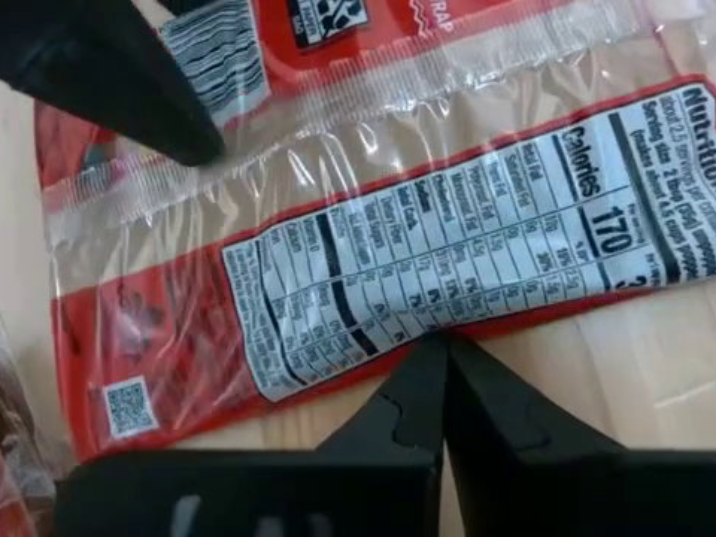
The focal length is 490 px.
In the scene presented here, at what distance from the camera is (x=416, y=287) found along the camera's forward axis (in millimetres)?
98

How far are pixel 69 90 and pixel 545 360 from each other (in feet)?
0.332

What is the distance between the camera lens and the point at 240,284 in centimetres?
11.0

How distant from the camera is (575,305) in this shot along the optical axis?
0.096m

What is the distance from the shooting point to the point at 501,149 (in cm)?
9.8

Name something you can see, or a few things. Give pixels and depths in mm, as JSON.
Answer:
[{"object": "nutrition panel", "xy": [510, 246], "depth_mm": 95}]

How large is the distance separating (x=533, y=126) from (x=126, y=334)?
0.102 m

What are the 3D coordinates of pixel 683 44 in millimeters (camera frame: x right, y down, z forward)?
(70, -48, 98)

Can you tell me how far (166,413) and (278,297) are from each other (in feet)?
0.122

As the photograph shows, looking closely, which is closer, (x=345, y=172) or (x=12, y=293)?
(x=345, y=172)

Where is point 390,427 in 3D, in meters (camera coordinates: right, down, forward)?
(0.004, 0.021, 0.063)

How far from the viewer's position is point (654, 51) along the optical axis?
0.097 meters

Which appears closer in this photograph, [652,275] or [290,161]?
[652,275]

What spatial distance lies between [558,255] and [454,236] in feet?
0.069

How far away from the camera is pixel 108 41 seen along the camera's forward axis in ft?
0.242

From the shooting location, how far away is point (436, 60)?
0.105m

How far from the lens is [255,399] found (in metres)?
0.108
